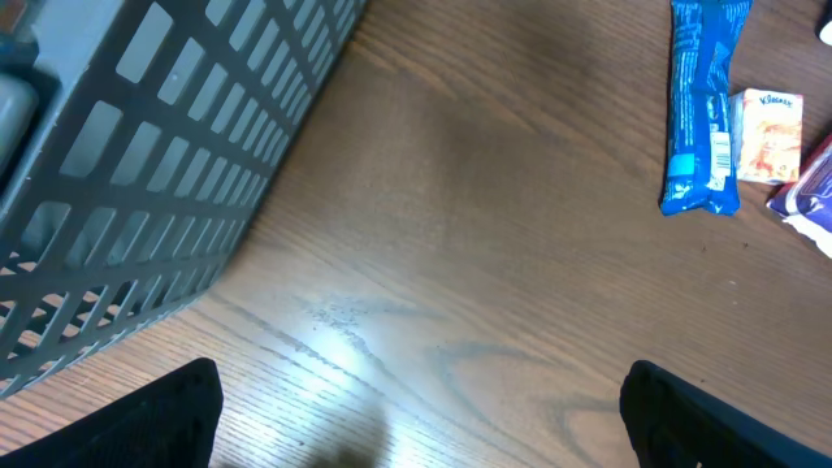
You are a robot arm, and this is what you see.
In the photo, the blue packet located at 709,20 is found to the right of the gripper.
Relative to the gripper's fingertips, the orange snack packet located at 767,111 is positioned 294 mm right, 11 mm up and 292 mm forward.
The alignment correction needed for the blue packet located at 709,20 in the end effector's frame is 249 mm right and 80 mm up.
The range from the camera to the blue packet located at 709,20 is 358 mm.
